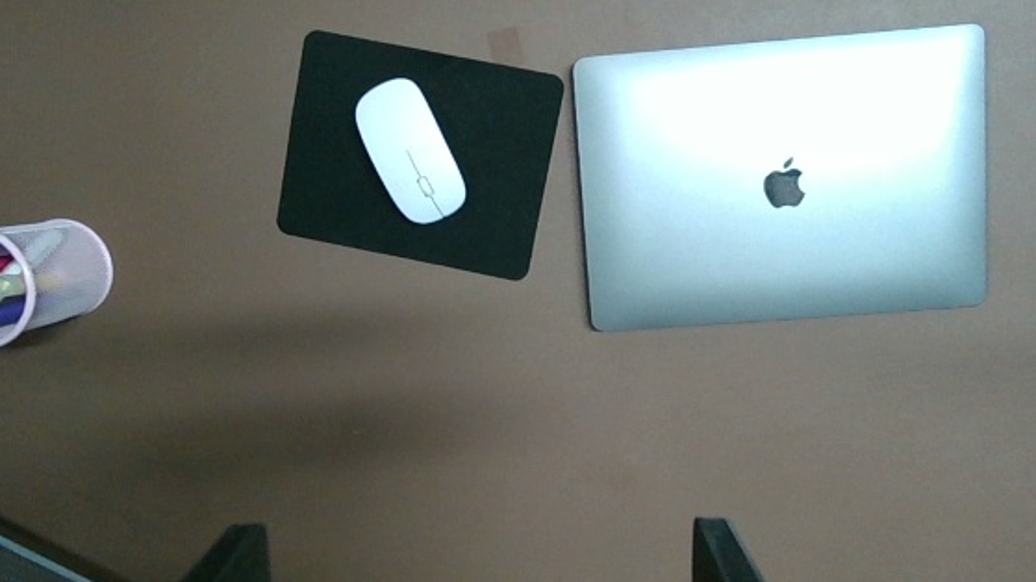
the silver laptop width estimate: 20.7 centimeters
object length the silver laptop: 30.0 centimeters
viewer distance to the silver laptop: 54.2 centimeters
